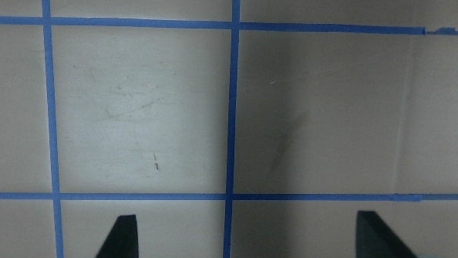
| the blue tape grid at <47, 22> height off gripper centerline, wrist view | 11.4 centimetres up |
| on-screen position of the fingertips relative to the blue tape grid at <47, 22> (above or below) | below |
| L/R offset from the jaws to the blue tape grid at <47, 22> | 23.1 centimetres left |
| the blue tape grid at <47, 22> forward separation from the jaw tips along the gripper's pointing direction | 31.1 centimetres |
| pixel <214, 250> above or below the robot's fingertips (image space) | below |
